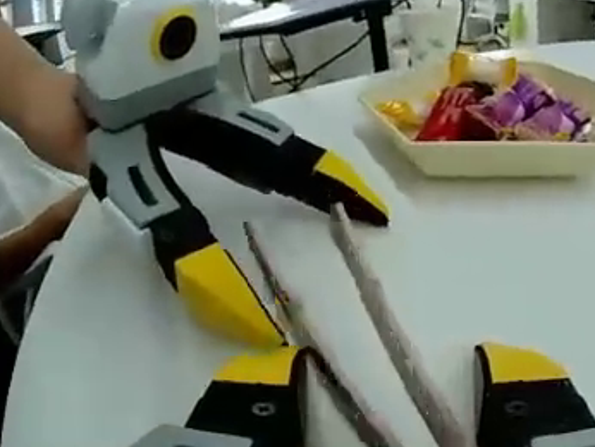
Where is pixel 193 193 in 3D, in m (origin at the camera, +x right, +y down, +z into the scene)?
(-0.083, -0.022, 0.279)

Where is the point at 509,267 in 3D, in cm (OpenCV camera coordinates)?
(9.4, 2.2, 14.4)

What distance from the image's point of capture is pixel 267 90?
83.68 inches

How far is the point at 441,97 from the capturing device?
24.5cm

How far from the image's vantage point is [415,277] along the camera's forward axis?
0.516ft

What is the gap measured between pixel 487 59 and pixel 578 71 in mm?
202

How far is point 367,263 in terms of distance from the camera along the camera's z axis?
17.1 centimetres

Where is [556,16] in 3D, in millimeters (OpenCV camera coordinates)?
(2475, -2064, 2490)

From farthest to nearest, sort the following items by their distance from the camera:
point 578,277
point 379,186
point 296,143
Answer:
point 379,186
point 296,143
point 578,277

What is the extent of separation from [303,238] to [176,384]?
0.341 ft

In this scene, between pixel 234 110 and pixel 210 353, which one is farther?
pixel 234 110

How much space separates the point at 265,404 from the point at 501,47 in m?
4.430

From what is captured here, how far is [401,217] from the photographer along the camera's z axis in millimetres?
194

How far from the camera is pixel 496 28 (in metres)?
3.256

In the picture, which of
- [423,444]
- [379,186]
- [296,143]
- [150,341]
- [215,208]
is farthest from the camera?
[215,208]

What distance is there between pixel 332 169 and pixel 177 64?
9.9cm

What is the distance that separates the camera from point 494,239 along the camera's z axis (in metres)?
0.160

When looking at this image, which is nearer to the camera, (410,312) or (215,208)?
(410,312)

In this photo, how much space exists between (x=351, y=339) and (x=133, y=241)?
0.572 feet

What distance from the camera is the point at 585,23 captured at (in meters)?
2.523

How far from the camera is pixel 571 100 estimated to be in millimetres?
236

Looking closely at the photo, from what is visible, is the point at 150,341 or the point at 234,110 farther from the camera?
the point at 234,110

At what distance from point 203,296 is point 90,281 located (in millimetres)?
135
